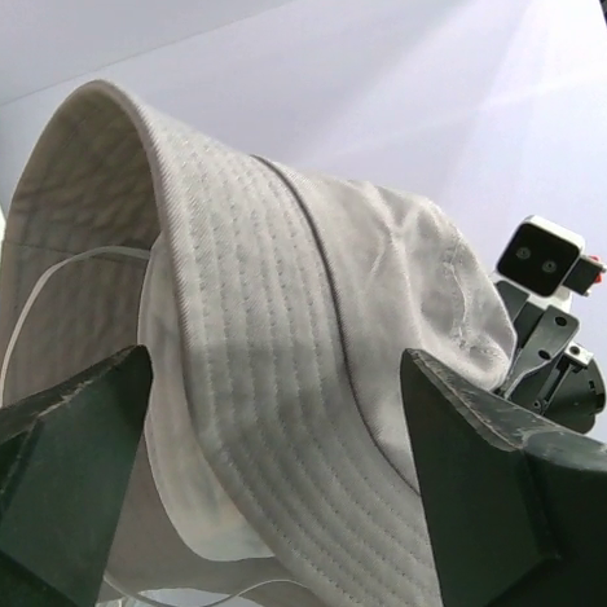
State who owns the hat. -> Can't tell from the photo.
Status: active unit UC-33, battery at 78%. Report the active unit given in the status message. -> The active unit is UC-33.
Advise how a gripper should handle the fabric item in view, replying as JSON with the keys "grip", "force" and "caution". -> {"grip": "pinch the stitched brim between the two fingers", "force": "light to moderate, as the fabric is soft", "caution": "avoid snagging the thin cord and hitting the device on the far side"}
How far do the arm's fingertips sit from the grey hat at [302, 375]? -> Approximately 14 mm.
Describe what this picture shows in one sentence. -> A light grey fabric bucket hat with a stitched brim sits between two dark gripper fingers, with another mechanical device holding or touching its far side against a pale background.
